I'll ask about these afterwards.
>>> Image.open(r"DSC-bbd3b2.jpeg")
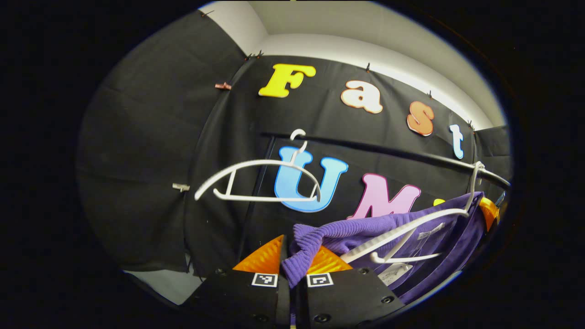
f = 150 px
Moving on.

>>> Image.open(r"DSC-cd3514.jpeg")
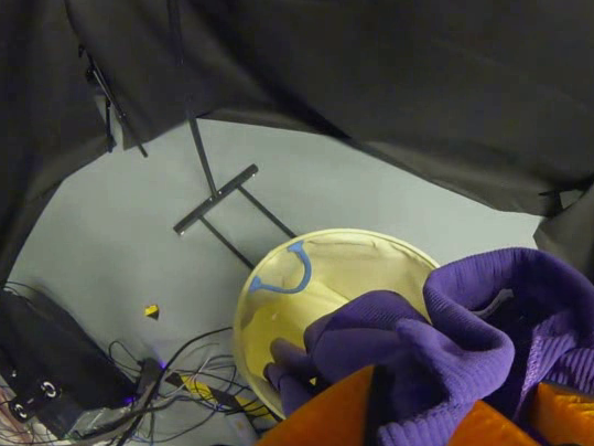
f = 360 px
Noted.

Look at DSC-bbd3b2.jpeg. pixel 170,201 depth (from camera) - 620 mm
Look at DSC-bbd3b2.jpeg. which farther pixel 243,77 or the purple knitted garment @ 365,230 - pixel 243,77
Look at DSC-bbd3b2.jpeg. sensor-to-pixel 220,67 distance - 689 mm
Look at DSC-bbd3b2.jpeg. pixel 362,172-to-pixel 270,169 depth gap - 109 mm
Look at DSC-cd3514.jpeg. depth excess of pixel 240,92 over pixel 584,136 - 327 mm
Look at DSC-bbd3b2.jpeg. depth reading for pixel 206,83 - 660 mm
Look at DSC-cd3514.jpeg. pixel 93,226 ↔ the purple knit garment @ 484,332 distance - 987 mm
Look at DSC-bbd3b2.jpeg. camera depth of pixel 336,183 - 613 mm
